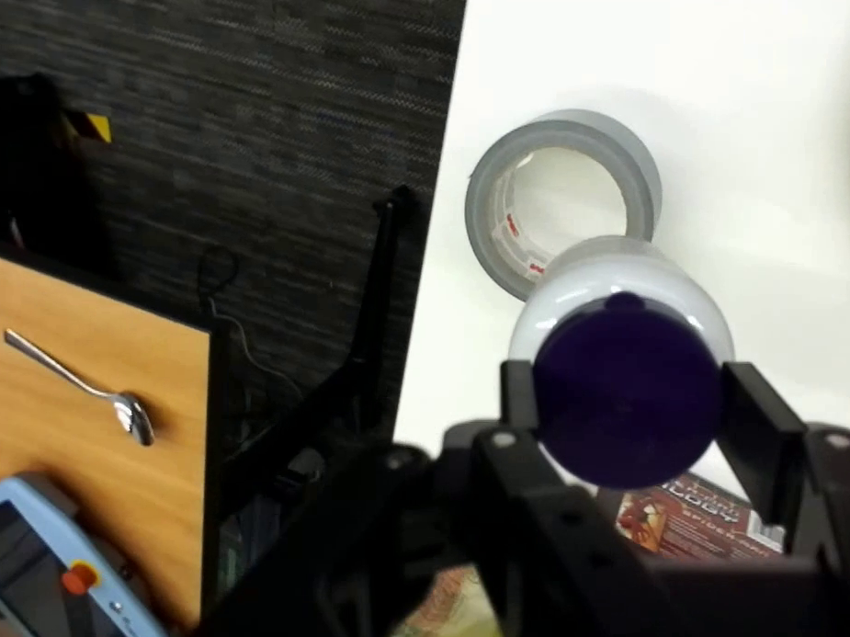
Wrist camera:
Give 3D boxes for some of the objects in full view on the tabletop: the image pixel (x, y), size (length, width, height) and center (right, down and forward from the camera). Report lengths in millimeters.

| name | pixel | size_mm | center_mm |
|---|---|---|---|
| gray duct tape roll | [515, 262] | [105, 79, 55] | [77, -73, 370] |

